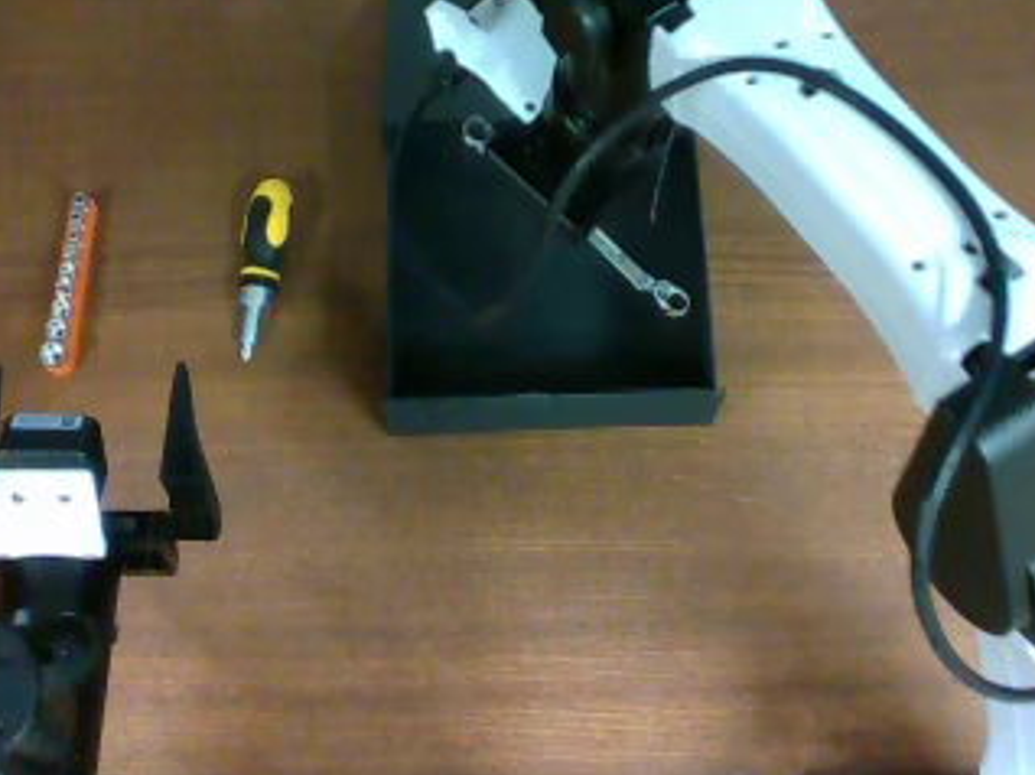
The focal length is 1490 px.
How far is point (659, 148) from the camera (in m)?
0.743
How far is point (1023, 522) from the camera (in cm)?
48.2
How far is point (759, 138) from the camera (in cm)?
54.5
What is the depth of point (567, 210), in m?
0.722
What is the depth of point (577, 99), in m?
0.694
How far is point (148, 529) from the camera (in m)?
0.698
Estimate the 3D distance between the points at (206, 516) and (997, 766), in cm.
38.8
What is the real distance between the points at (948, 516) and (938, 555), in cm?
3.5
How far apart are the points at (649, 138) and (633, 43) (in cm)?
12.8
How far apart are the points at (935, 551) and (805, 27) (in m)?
0.197
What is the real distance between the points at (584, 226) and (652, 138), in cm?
5.4
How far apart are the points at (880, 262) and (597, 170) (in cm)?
23.8
